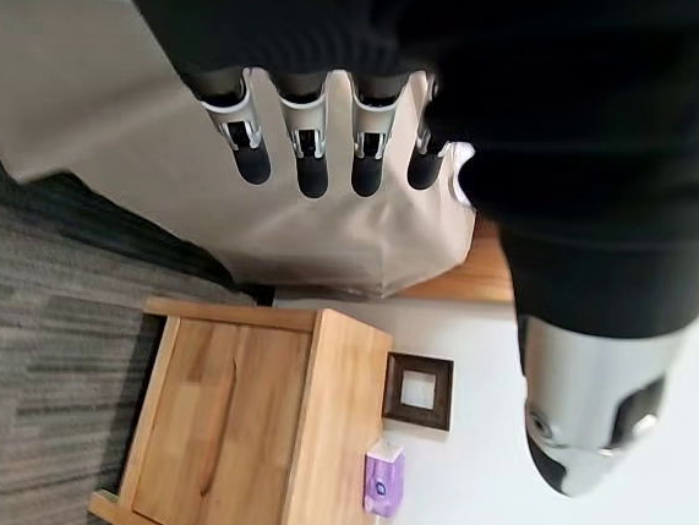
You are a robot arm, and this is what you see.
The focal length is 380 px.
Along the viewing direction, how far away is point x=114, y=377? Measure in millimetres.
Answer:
The depth of point x=114, y=377 is 716mm.
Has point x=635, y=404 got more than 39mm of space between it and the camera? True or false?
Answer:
True
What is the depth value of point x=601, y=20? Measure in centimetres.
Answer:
In this image, the depth of point x=601, y=20 is roughly 4.7cm.
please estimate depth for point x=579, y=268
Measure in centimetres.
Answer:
The distance between the lens and point x=579, y=268 is 6.8cm.
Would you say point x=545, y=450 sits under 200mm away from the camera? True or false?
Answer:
True
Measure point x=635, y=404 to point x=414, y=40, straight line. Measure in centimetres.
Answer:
The distance from point x=635, y=404 to point x=414, y=40 is 9.4cm.
